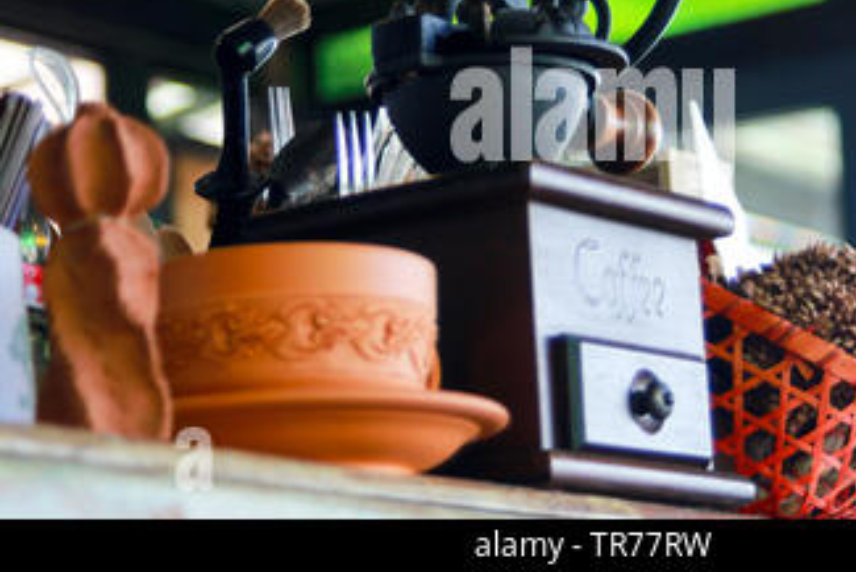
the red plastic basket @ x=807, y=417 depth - 1.4 m.
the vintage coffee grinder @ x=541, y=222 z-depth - 1.3 m.
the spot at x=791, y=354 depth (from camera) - 1.4 m.
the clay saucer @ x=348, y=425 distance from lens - 1.2 m.
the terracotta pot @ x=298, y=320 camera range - 1.2 m.
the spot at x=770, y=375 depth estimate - 1.4 m.
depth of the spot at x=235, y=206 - 1.3 m.
